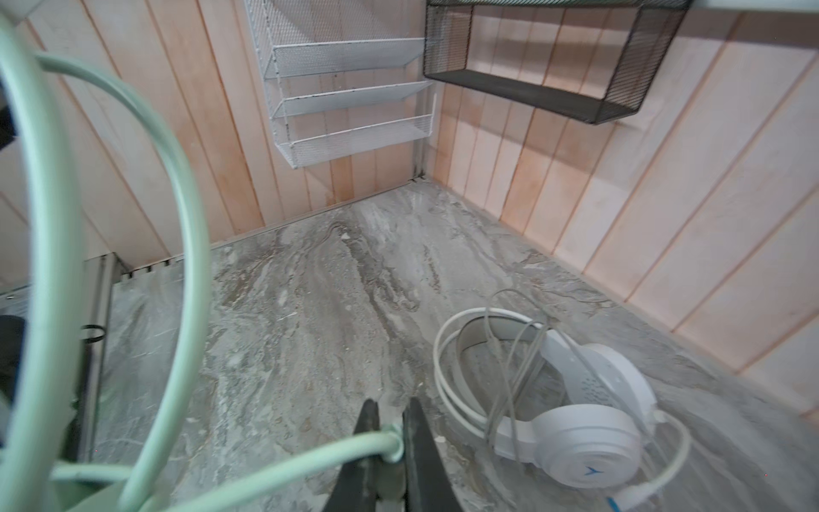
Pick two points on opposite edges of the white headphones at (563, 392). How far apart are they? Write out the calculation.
Real size ≈ 13.4 cm
Edges: (529, 462), (587, 343)
Size in pixels = sqrt((587 - 529)^2 + (462 - 343)^2) = 132 px
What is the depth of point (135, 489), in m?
0.065
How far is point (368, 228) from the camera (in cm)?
62.1
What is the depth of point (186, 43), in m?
0.468
